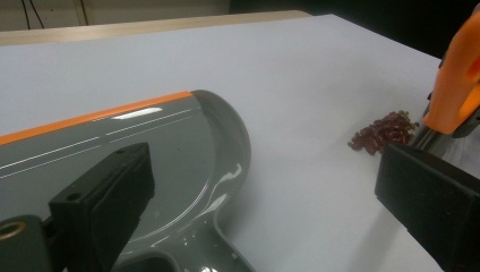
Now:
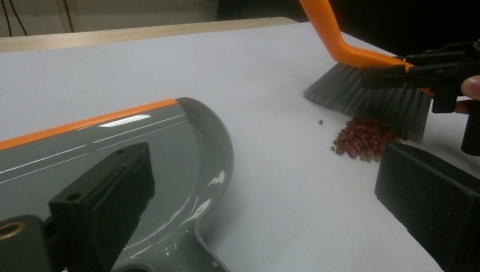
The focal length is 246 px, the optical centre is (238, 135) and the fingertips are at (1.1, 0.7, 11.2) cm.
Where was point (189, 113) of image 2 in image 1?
[204, 106]
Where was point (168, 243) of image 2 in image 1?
[186, 233]
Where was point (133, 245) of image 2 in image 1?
[150, 235]
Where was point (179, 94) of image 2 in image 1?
[195, 86]
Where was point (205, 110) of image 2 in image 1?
[221, 103]
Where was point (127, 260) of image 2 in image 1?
[147, 249]
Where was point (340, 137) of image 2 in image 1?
[357, 133]
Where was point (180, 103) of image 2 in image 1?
[196, 96]
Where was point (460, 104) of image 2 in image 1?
out of view
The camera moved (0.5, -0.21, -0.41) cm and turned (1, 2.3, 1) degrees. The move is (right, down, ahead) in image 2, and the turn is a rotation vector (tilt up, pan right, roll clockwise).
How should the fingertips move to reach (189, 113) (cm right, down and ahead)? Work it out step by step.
Same point in image 1: (204, 106)
Lens distortion: small
Corrected for the turn = (204, 106) rotated by (-1, -2.3, -1) degrees = (193, 111)
Disparity in x = 193 - 189 = 4 px, too small to triangulate
Estimated depth ≈ 22.9 cm
Right of the camera = (x - centre x) * depth / focal length = (189 - 238) * 22.9 / 246 = -4.6 cm
Down from the camera = (y - centre y) * depth / focal length = (113 - 135) * 22.9 / 246 = -2.0 cm
Offset = (right, down, depth) - fingertips = (-4.6, -2.0, 22.9) - (1.1, 0.7, 11.2) = (-5.7, -2.7, 11.7) cm
Between the fingers? no
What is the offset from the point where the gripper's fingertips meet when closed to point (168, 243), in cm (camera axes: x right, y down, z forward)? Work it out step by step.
Same point in image 1: (186, 233)
Lens distortion: small
Corrected for the turn = (186, 233) rotated by (-1, -2.3, -1) degrees = (177, 240)
Disparity in x = 177 - 168 = 9 px, too small to triangulate
Estimated depth ≈ 14.2 cm
Right of the camera = (x - centre x) * depth / focal length = (168 - 238) * 14.2 / 246 = -4.0 cm
Down from the camera = (y - centre y) * depth / focal length = (243 - 135) * 14.2 / 246 = 6.2 cm
Offset = (right, down, depth) - fingertips = (-4.0, 6.2, 14.2) - (1.1, 0.7, 11.2) = (-5.1, 5.5, 3.0) cm
Between the fingers? no
